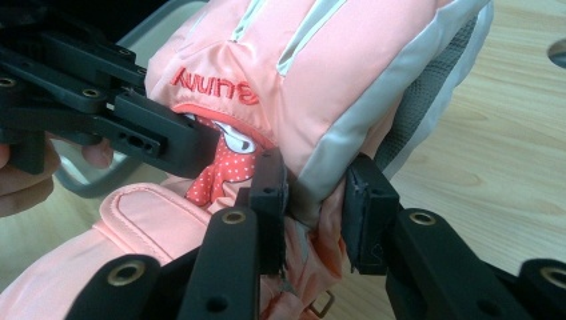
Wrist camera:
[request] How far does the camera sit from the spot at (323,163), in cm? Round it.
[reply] About 9cm from the camera.
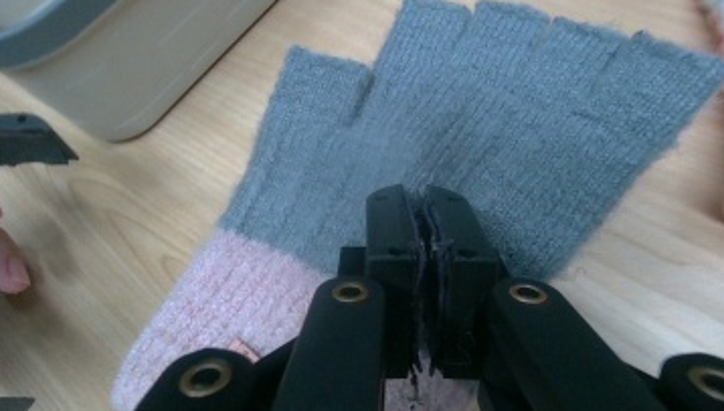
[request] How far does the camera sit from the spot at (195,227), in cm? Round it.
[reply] About 23cm from the camera.
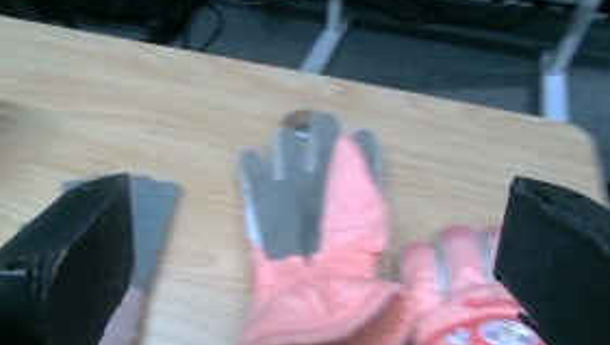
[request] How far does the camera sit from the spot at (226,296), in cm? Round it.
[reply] About 31cm from the camera.
